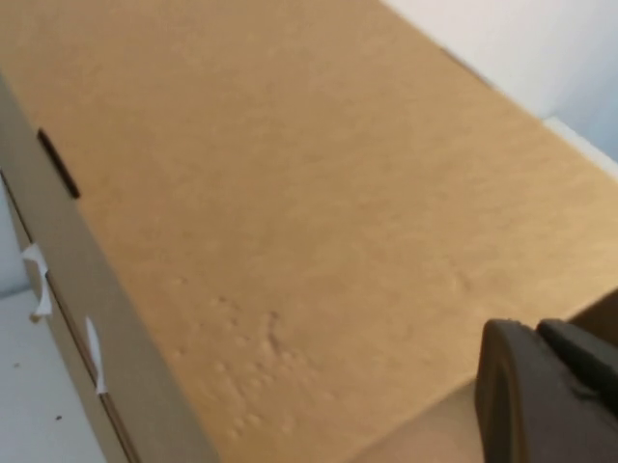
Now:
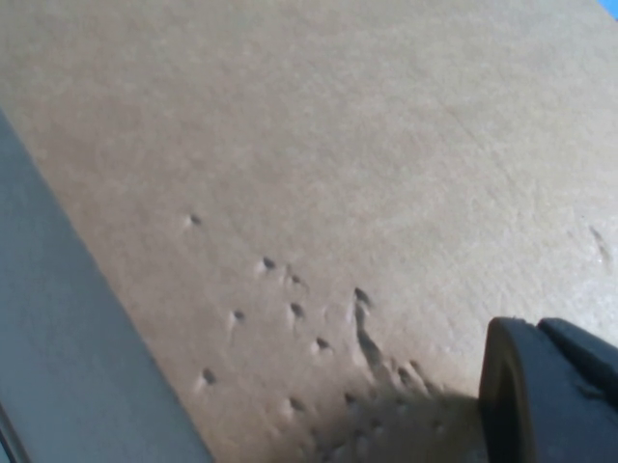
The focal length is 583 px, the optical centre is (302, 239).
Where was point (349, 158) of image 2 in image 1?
[281, 242]
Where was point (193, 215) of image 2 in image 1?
[183, 278]
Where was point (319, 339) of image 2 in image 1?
[243, 336]
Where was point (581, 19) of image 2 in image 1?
[502, 124]
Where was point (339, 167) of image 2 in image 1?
[274, 247]
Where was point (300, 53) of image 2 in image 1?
[262, 185]
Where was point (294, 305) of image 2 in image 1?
[231, 320]
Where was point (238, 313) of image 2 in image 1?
[200, 324]
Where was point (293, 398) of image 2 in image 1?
[223, 363]
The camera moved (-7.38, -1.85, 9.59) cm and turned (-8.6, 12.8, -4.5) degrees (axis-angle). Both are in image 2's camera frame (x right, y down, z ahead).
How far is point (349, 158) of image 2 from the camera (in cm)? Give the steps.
In image 1: (281, 242)
Lens distortion: small
Without the rotation = (281, 242) rotated by (8.6, -12.8, 4.5) degrees = (150, 145)
Parallax in x = 150 − 349 = -199 px
Pixels from centre = 150 − 302 = -152 px
Depth = (focal length × move right − pixels from centre × move ahead) ÷ parallax = (583 × (-7.38) − (-152) × 9.59) ÷ (-199) = (-4302.54 − (-1457.68)) ÷ (-199) = -2844.86 ÷ (-199) = 14.3 cm
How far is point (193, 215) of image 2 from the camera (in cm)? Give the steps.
In image 1: (183, 278)
Lens distortion: small
Without the rotation = (183, 278) rotated by (8.6, -12.8, 4.5) degrees = (38, 174)
Parallax in x = 38 − 193 = -155 px
Pixels from centre = 38 − 302 = -264 px
Depth = (focal length × move right − pixels from centre × move ahead) ÷ parallax = (583 × (-7.38) − (-264) × 9.59) ÷ (-155) = (-4302.54 − (-2531.76)) ÷ (-155) = -1770.78 ÷ (-155) = 11.4 cm
